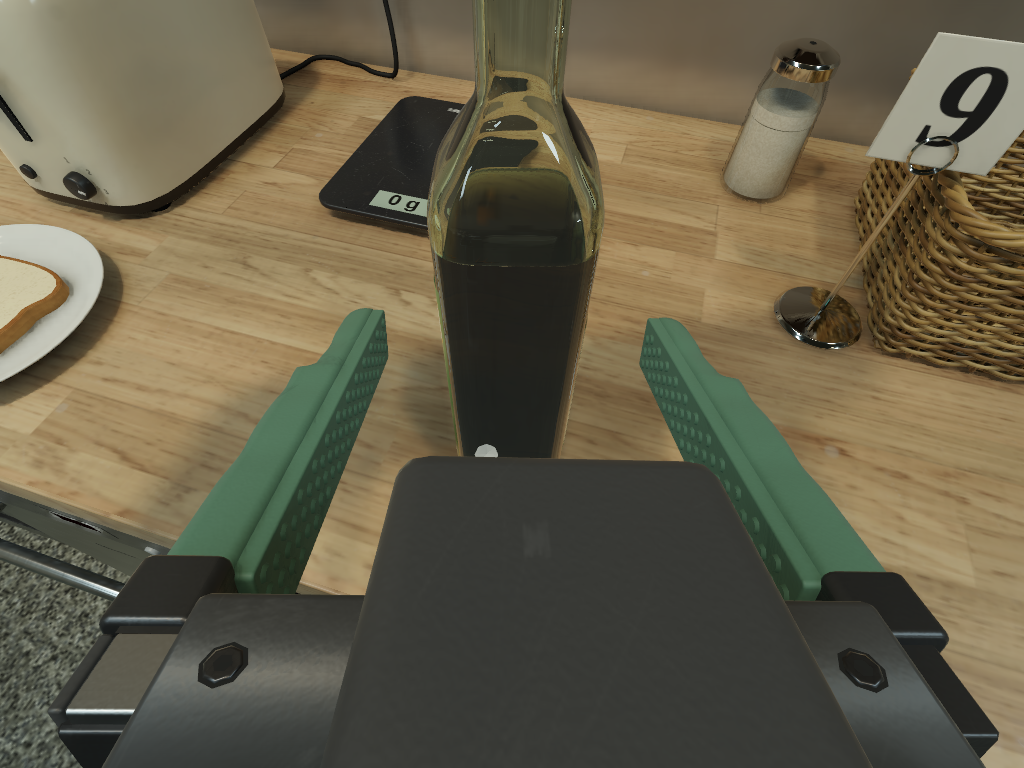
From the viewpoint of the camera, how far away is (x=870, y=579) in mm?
78

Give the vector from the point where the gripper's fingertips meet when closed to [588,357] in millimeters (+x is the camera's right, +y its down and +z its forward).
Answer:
(59, -6, 248)

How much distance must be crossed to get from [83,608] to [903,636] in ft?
5.024

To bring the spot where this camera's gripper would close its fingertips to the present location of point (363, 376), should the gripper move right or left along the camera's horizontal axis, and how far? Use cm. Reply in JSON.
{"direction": "left", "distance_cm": 3.9}

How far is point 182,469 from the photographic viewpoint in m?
0.354

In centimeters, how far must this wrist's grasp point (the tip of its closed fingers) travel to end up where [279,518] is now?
9.8

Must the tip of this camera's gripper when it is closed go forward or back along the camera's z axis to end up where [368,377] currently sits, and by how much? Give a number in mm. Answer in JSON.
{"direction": "back", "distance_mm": 27}

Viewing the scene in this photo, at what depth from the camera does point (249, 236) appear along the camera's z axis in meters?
0.495

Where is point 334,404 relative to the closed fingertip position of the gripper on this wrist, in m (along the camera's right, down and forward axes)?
(-0.040, 0.019, -0.052)

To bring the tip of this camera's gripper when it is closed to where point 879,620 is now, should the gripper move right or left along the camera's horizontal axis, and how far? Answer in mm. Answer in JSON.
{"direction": "right", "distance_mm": 42}

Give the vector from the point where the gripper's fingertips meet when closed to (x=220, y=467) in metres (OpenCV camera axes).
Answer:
(-0.197, 0.071, 0.188)

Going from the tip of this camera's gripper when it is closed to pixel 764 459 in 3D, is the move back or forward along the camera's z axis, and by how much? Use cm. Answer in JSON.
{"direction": "back", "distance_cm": 6.4}

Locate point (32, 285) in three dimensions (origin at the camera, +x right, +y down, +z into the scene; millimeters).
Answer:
(-386, -79, 426)

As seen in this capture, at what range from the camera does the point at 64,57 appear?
399 millimetres

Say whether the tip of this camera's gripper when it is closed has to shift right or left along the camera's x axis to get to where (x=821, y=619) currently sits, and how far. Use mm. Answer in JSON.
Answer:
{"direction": "right", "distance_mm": 35}

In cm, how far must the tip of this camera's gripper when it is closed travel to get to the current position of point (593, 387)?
24.0

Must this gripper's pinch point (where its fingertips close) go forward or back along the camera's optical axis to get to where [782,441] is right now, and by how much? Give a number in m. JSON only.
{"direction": "back", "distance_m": 0.058}

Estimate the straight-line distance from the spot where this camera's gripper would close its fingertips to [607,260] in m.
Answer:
0.341

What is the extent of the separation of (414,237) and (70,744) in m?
0.475

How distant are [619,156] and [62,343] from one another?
1.795ft
